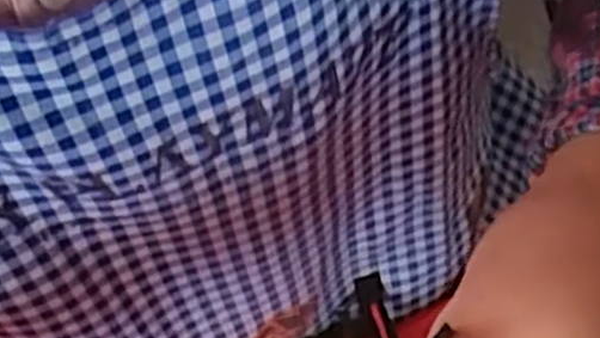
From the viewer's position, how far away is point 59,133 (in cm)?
27.6

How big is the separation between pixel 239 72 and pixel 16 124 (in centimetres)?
6.7

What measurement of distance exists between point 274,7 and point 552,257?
10.5cm

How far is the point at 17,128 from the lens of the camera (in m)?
0.269

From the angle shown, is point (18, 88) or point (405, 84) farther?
point (405, 84)

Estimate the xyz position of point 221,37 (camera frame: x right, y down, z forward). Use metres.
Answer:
(-0.023, -0.038, 0.277)

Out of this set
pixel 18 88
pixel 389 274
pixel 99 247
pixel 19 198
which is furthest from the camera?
pixel 389 274

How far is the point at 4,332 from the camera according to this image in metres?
0.338

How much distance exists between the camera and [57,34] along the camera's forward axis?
249mm

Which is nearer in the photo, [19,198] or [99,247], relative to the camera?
[19,198]

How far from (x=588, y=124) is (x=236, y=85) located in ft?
0.351

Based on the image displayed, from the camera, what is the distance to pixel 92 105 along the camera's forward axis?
27.8cm

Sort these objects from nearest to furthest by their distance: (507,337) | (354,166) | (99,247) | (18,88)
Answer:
(507,337) → (18,88) → (99,247) → (354,166)

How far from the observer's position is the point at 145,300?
1.221 feet

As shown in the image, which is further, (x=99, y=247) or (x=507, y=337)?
(x=99, y=247)

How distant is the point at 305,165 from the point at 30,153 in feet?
0.340

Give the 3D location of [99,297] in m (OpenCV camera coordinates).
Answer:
(-0.074, 0.048, 0.352)

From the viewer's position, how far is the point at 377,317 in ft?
1.486

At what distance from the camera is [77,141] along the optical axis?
28.0 centimetres

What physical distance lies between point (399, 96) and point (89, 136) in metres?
0.124

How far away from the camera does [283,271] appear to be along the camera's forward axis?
15.74 inches

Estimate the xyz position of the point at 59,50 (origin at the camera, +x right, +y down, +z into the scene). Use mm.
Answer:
(-64, -31, 255)

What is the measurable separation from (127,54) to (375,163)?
140 mm
